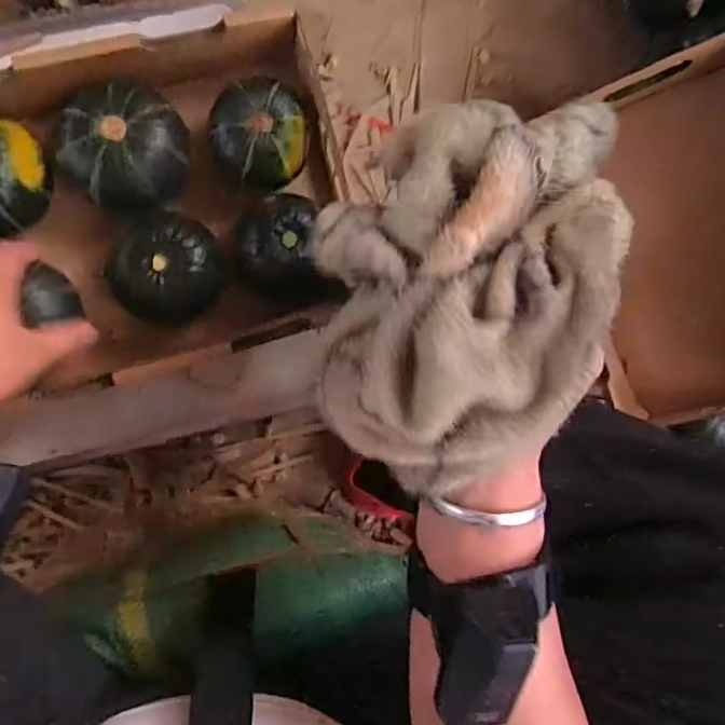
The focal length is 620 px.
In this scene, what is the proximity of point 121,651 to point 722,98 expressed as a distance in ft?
2.368

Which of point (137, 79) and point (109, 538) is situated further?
point (109, 538)

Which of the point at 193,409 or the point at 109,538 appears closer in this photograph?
the point at 193,409

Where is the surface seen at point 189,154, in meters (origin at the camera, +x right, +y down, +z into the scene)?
(-0.128, -0.154, 0.458)

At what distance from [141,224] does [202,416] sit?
16.0 centimetres

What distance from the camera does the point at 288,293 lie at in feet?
1.561

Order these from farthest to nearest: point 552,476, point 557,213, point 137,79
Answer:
point 552,476 > point 137,79 > point 557,213

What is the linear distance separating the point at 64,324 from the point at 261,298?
0.459 ft

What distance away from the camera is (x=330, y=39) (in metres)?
0.598

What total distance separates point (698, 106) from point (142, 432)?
0.636 metres

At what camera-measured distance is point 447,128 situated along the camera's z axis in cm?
25.1

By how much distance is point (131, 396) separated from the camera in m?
0.501

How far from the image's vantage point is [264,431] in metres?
0.615

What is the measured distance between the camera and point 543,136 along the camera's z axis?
255 mm

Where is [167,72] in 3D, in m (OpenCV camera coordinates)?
(-0.138, -0.205, 0.439)

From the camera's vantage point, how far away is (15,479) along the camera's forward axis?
327 millimetres

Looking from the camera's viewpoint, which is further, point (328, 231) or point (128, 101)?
point (128, 101)

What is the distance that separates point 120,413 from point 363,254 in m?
0.328

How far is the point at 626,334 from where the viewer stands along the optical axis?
774mm

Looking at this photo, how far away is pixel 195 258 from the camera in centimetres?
44.2

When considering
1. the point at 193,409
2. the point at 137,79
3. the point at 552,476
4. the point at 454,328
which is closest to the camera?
the point at 454,328

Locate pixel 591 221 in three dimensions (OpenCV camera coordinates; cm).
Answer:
(8.7, -5.4, 23.6)

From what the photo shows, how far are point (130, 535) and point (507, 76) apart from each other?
0.586 meters
